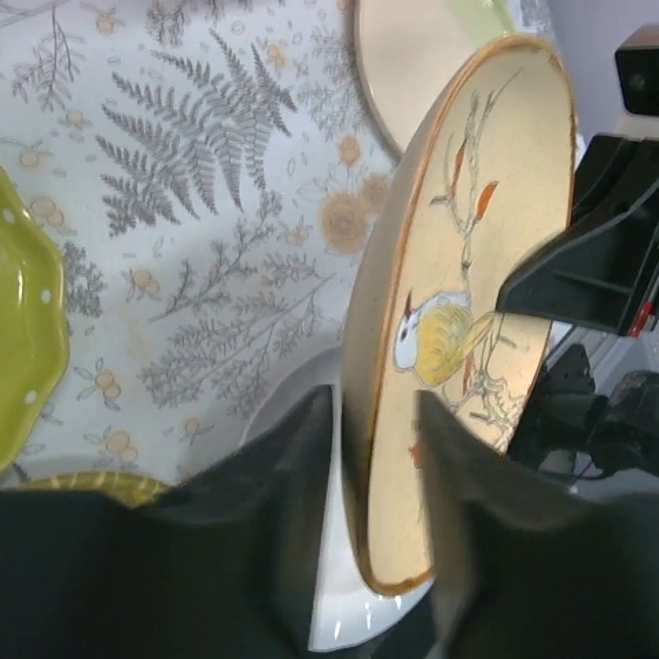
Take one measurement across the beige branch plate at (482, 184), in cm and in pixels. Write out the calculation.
Real size ≈ 17.2 cm
Edge pixels: (376, 591), (524, 36)
Size in pixels = √((524 - 376)² + (591 - 36)²) = 574 px
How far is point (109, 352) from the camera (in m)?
0.30
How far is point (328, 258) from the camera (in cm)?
39.4
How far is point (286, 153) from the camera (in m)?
0.37
